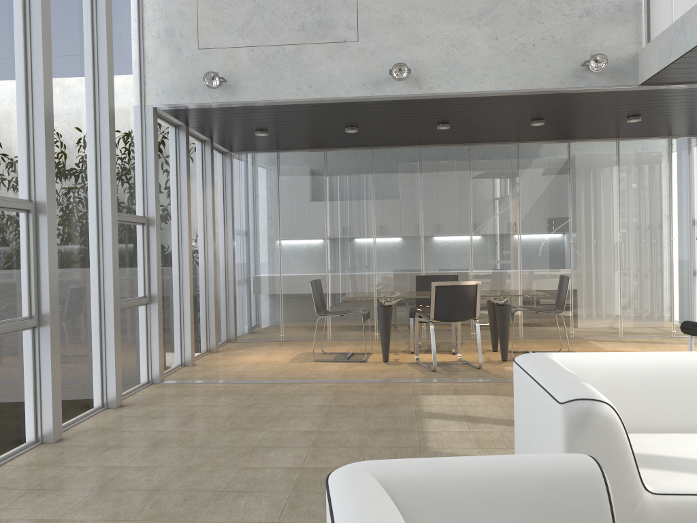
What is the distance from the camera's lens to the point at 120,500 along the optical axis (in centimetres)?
306

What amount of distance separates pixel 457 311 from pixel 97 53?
13.3ft

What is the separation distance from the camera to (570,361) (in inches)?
114

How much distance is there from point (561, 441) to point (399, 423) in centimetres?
227

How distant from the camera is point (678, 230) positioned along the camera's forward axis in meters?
8.09

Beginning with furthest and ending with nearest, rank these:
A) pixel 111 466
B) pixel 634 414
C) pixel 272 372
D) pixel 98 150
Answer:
1. pixel 272 372
2. pixel 98 150
3. pixel 111 466
4. pixel 634 414

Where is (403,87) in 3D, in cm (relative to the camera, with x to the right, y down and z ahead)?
(52, -162, 564)

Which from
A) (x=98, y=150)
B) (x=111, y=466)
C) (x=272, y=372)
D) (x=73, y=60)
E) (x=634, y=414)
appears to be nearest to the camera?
(x=634, y=414)

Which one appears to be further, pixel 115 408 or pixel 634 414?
pixel 115 408

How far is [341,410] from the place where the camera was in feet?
15.5

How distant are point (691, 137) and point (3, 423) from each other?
333 inches

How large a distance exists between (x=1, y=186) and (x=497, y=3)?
440cm

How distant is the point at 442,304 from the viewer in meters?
6.18

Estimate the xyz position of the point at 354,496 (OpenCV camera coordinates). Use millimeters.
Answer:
(14, 500, 1284)

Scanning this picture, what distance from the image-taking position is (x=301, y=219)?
851 cm

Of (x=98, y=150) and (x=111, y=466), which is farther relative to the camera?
(x=98, y=150)

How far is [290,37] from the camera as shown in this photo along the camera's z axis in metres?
5.71

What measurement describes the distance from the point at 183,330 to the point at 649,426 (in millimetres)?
5135

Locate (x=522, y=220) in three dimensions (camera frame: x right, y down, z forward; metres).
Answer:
(2.39, -0.56, 8.30)

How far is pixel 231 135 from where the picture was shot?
7.34 meters

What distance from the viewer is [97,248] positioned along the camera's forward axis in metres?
4.92

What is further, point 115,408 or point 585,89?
point 585,89

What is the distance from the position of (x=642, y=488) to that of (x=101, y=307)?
164 inches
